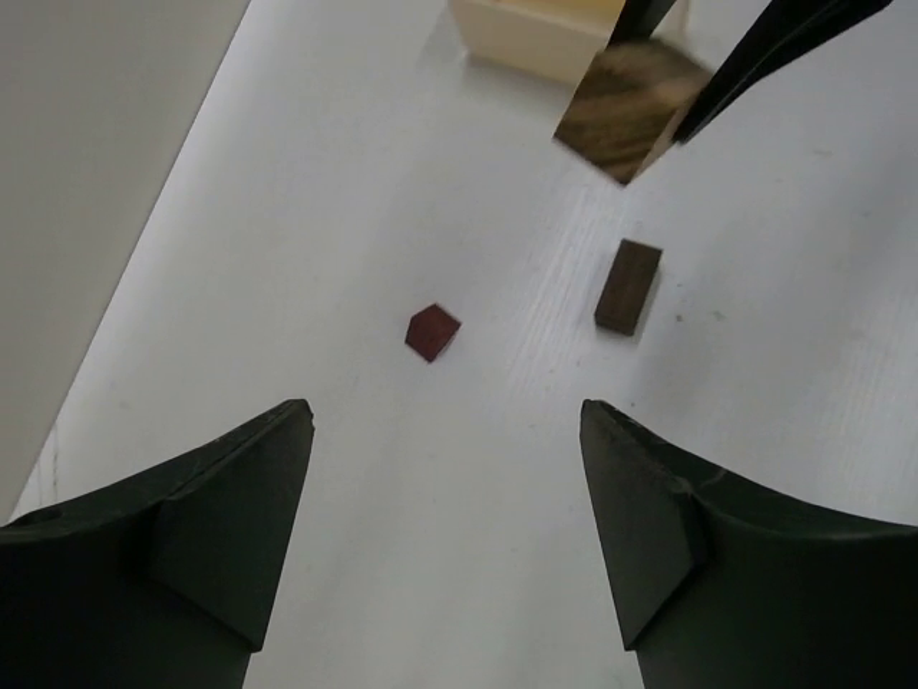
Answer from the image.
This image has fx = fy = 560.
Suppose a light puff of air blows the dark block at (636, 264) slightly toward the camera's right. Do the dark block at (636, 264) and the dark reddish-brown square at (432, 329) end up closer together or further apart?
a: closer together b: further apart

b

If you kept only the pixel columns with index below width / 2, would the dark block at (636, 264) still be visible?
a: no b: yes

a

